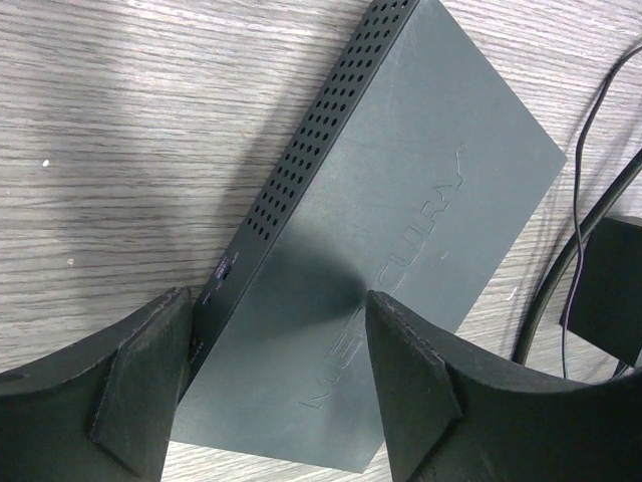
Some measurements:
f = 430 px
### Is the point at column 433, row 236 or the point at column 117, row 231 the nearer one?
The point at column 117, row 231 is the nearer one.

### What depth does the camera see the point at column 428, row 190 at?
Roughly 14.9 cm from the viewpoint.

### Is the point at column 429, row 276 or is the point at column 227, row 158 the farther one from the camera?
The more distant is the point at column 429, row 276.

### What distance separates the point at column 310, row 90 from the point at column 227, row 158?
roughly 3.6 cm

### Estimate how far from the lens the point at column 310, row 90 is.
Roughly 14.5 cm.

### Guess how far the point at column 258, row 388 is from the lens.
The point at column 258, row 388 sits about 14.3 cm away.

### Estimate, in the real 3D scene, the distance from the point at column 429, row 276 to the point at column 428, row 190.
Around 3.4 cm.

